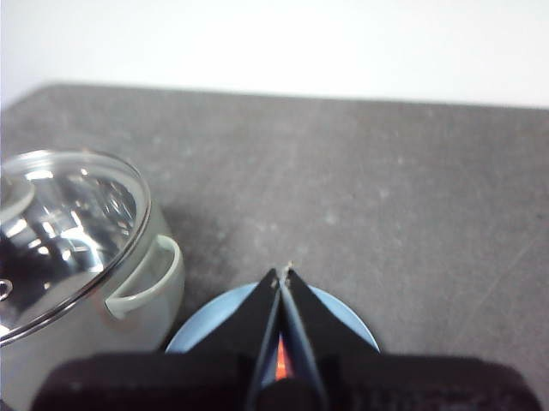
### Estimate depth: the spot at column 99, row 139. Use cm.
72.6 cm.

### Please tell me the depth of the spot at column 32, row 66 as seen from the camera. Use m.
0.947 m or so.

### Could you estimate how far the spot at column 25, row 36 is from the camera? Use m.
Around 0.896 m.

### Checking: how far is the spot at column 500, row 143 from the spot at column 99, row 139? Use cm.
Roughly 69.1 cm.

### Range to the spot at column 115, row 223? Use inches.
About 17.4 in from the camera.

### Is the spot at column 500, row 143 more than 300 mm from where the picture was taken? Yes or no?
yes

